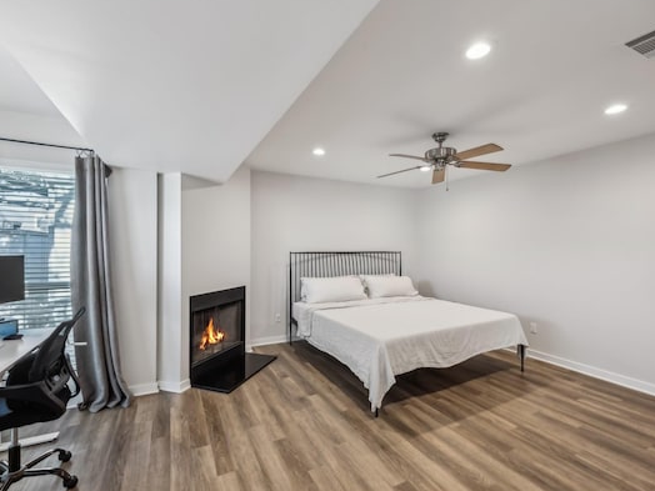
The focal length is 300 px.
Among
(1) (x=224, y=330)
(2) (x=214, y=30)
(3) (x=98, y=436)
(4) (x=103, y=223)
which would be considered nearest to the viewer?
(2) (x=214, y=30)

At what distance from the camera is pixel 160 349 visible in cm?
302

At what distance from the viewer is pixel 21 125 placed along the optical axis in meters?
2.55

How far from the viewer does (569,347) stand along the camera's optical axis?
11.6ft

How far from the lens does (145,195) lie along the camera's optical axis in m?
2.93

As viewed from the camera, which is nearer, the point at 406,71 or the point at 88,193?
the point at 406,71

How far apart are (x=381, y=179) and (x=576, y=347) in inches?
132

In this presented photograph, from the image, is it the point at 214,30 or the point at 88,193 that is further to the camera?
the point at 88,193

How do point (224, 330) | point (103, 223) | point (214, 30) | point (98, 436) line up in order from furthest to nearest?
point (224, 330), point (103, 223), point (98, 436), point (214, 30)

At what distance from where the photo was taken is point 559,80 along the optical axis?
79.0 inches

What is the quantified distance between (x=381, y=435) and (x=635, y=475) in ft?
5.18

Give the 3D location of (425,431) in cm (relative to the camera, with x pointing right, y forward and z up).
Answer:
(77, 234, -145)

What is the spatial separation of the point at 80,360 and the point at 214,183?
2.07 metres

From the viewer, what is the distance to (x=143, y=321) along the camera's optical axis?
2912 mm

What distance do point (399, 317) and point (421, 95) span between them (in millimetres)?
2228

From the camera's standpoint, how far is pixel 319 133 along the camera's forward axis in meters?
2.93

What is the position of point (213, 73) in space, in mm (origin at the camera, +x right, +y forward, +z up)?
(-492, 1312, 742)

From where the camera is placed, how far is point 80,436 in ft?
7.39

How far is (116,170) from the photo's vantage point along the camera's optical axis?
112 inches

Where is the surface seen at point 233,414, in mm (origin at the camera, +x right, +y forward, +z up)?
(-805, 2575, -1443)

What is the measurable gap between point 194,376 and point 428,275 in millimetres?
4028

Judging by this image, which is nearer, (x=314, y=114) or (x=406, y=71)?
(x=406, y=71)

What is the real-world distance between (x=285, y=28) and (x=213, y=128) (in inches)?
41.9
